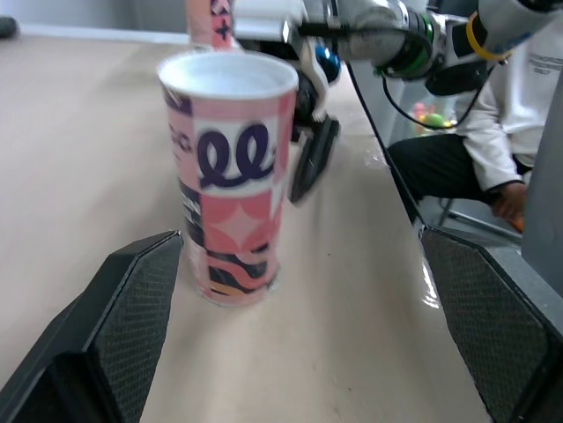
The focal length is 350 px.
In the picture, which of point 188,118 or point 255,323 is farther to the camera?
point 255,323

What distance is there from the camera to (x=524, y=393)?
6.3 cm

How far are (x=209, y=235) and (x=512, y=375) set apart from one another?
0.16m

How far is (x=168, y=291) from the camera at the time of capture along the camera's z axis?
92 mm

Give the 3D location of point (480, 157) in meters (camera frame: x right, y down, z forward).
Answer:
(0.563, -0.153, 0.969)

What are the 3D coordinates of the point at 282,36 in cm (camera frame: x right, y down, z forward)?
(0.1, -11.7, 23.0)

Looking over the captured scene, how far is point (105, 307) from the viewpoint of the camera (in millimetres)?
62

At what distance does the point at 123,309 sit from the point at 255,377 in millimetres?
145

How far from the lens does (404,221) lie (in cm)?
30.2

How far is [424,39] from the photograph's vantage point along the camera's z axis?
1.157 ft

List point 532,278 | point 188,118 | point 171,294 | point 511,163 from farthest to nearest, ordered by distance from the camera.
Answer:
point 511,163, point 188,118, point 171,294, point 532,278

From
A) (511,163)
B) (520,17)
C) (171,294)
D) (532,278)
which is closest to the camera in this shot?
(532,278)

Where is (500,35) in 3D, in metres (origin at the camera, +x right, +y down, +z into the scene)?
(0.211, -0.169, 0.328)

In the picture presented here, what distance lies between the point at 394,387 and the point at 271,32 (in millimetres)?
231

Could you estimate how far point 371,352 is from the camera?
0.20 meters

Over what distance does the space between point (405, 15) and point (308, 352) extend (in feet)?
1.05

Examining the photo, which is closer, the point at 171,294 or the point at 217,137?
the point at 171,294

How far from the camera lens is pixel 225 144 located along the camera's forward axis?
16.1 centimetres

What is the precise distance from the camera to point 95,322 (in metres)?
0.06

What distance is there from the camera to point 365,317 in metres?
0.22

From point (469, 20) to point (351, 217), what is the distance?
9.75 inches

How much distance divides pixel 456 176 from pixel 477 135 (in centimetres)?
12.9

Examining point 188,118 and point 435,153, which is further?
point 435,153
